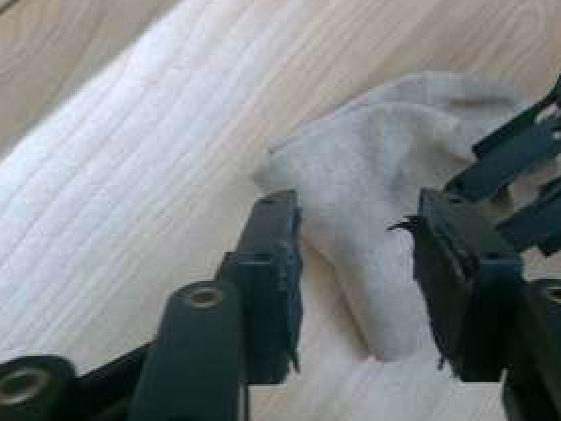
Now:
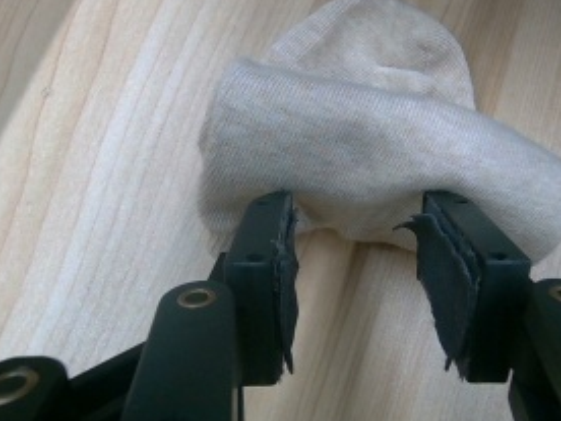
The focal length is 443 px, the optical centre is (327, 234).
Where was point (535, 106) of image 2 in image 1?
hidden
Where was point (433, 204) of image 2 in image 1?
on the gripper
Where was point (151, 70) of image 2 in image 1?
[298, 11]
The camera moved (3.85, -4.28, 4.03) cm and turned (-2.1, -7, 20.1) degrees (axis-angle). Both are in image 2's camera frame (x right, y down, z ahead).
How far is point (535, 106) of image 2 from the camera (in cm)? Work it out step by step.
In image 1: hidden, so can't triangulate
Depth by eye ≈ 15.7 cm
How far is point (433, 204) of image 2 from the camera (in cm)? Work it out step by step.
In image 1: it moves with the camera, so can't triangulate
Depth by eye ≈ 9.8 cm
